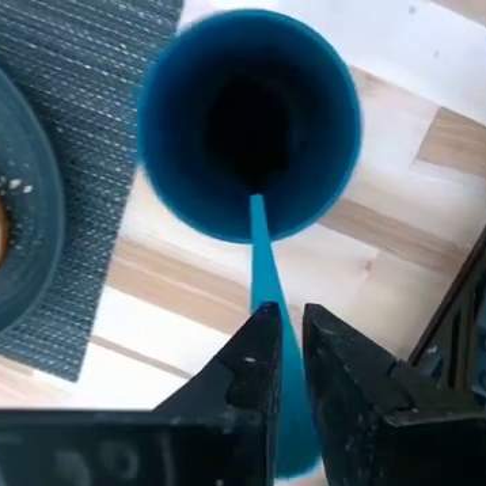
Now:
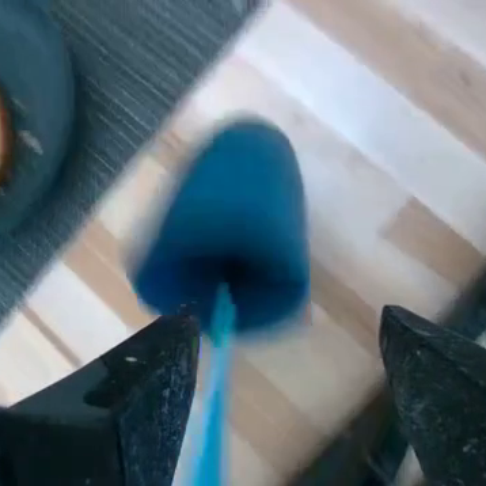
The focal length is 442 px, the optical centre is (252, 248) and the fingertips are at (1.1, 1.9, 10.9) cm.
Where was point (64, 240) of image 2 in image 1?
[104, 268]
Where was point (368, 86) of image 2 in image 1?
out of view
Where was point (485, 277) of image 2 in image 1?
out of view
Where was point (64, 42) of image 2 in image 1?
[0, 68]
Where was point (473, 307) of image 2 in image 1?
out of view
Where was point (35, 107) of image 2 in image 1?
[0, 147]
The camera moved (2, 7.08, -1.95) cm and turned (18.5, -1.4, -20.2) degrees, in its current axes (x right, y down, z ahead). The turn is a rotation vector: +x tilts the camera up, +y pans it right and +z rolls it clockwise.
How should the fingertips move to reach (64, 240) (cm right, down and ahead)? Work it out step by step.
In image 1: (104, 268)
Lens distortion: small
Corrected for the turn = (104, 268) rotated by (-18.5, 1.4, 20.2) degrees = (85, 360)
Disparity in y = 360 − 240 = 120 px
Pixels from centre = 360 − 248 = 112 px
Depth = (focal length × move down − pixels from centre × move ahead) / disparity = (442 × 7.08 − 112 × (-1.95)) / 120 = (3129.36 − (-218.4)) / 120 = 3347.76 / 120 = 27.9 cm
Right of the camera = (x − centre x) × depth / focal length = (64 − 252) × 27.9 / 442 = -11.9 cm
Down from the camera = (y − centre y) × depth / focal length = (240 − 248) × 27.9 / 442 = -0.5 cm
Offset = (right, down, depth) − fingertips = (-11.9, -0.5, 27.9) − (1.1, 1.9, 10.9) = (-13.0, -2.4, 17.0) cm
Would the fingertips close on that exact spot? no
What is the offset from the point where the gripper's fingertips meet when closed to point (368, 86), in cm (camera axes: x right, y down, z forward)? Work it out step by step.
In image 1: out of view, so can't triangulate
Depth ≈ 26.7 cm
Right of the camera = (x − centre x) × depth / focal length = (368 − 252) × 26.7 / 442 = 7.0 cm
Down from the camera = (y − centre y) × depth / focal length = (86 − 248) × 26.7 / 442 = -9.8 cm
Offset = (right, down, depth) − fingertips = (7.0, -9.8, 26.7) − (1.1, 1.9, 10.9) = (5.9, -11.7, 15.8) cm
Would the fingertips close on that exact spot? no
